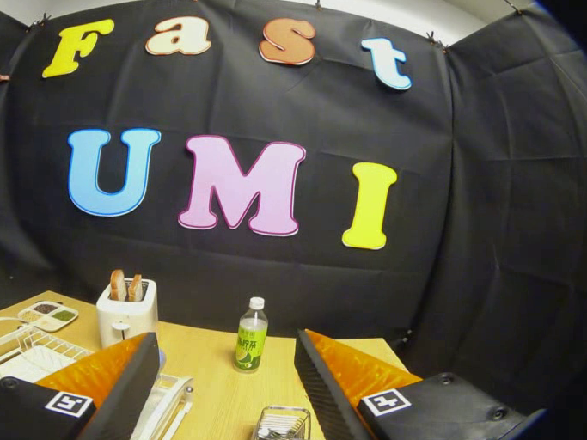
Q: What distance is the divided tray @ 49,314 from the camera at (cm)? Leave out the unit.
A: 50.0
Q: what is distance between the divided tray @ 49,314 and the spot at 25,216
Measure in cm. Leave out the unit.
A: 39.8
Q: Tell me the distance between the camera and the spot at 106,248. Measure in cm. Leave out the unit.
A: 67.9
